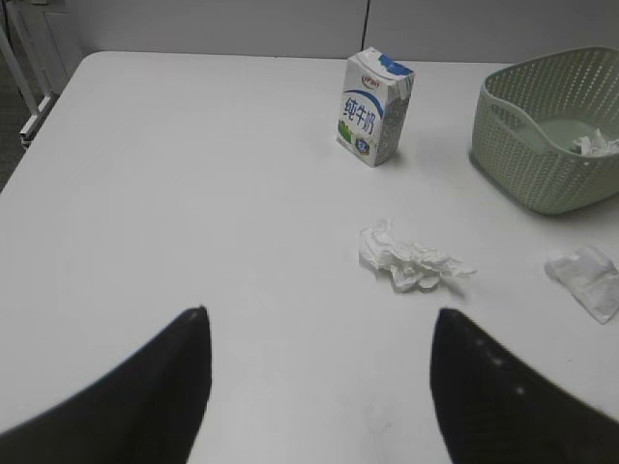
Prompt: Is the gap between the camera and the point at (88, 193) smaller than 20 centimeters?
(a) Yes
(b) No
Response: b

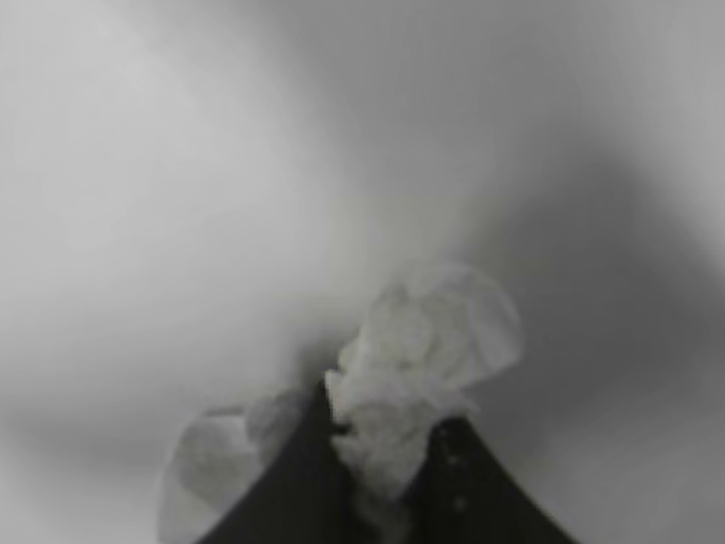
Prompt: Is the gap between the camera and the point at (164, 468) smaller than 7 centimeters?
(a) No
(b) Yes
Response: a

